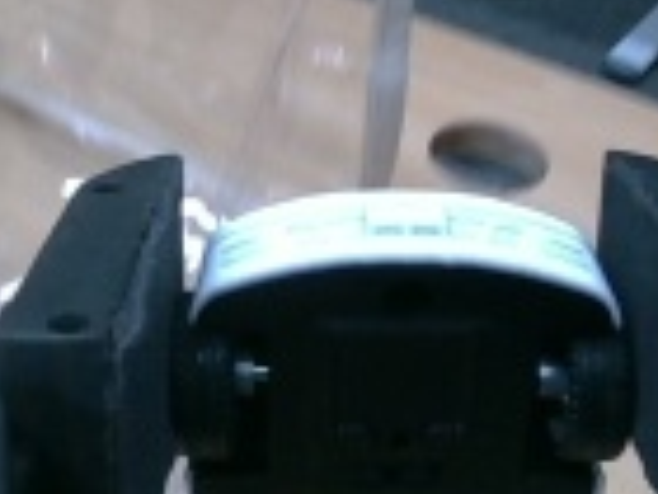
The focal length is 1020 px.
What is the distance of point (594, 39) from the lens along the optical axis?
1773mm

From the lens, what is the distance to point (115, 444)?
2.85 inches

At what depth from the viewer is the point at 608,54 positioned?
1699 mm

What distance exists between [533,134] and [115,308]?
38.1 centimetres

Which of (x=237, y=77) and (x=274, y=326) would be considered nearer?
(x=274, y=326)

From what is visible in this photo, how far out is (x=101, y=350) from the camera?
0.232ft

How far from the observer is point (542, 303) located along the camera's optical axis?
0.09 meters

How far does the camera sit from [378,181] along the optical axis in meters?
0.32

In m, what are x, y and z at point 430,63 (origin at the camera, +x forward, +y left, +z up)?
(0.470, -0.047, 0.085)

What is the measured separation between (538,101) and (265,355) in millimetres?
386

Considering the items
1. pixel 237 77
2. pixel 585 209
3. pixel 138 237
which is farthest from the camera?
pixel 237 77

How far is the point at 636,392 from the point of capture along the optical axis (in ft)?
0.31

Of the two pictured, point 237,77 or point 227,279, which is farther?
point 237,77

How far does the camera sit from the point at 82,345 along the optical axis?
0.231 ft

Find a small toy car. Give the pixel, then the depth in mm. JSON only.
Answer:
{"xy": [392, 411], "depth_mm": 94}

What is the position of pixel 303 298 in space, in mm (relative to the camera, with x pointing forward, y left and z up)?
(91, 2, -4)

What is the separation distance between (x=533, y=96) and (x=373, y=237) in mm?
383

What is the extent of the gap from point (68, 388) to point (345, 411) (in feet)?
0.10
